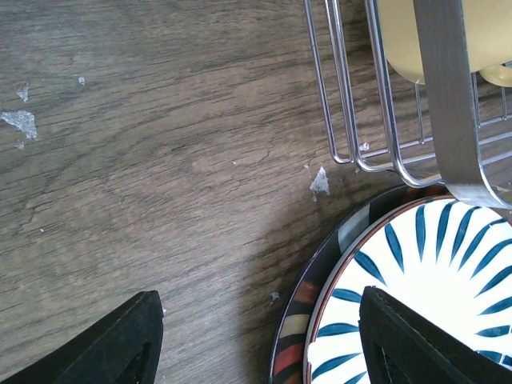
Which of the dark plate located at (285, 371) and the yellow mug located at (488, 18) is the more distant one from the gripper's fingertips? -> The yellow mug.
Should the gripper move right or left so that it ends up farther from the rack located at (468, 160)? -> Left.
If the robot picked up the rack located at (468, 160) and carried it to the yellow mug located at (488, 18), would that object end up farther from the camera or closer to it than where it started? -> Farther.
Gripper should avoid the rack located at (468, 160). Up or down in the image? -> Down.
